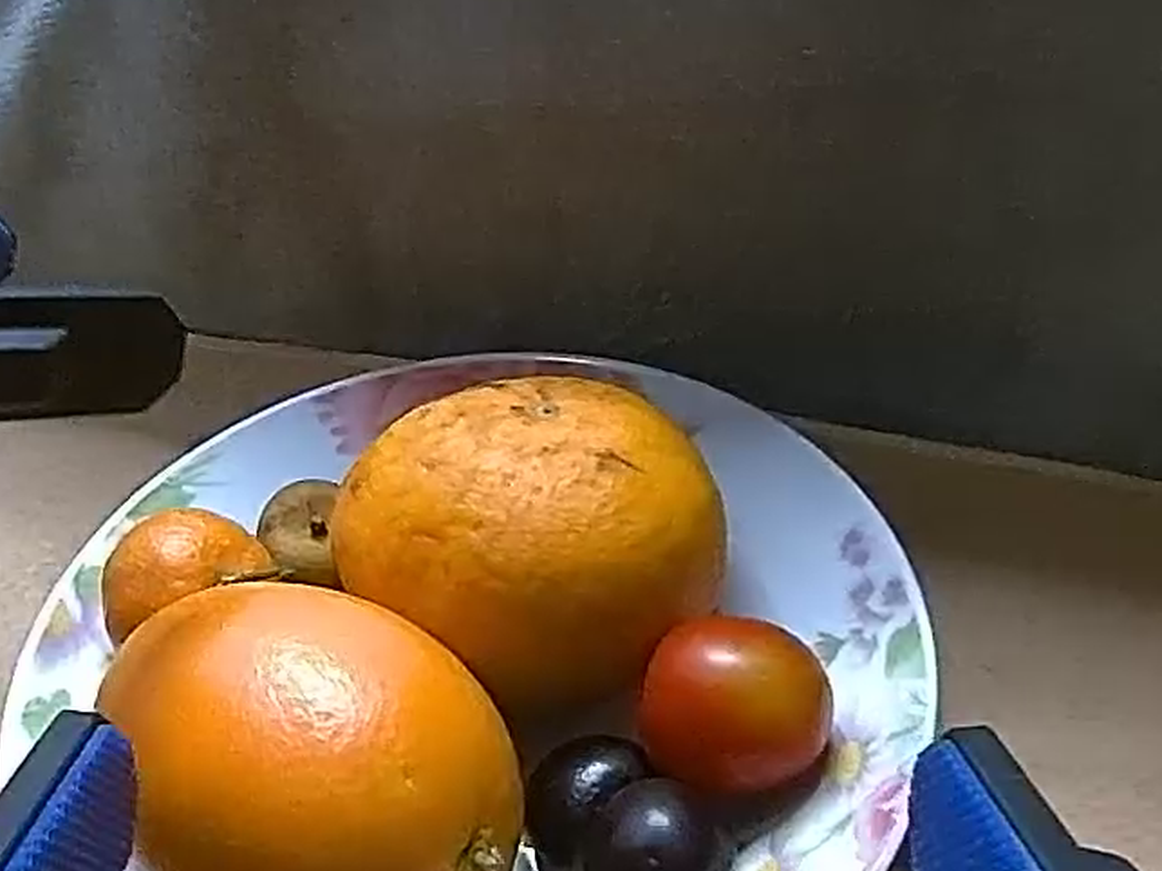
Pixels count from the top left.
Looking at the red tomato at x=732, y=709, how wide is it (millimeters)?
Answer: 32mm
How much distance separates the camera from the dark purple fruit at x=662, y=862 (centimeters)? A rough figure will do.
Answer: 16cm
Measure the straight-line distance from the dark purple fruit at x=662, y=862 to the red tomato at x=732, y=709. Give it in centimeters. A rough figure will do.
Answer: 3cm
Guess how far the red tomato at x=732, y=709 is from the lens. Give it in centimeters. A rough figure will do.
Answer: 17cm
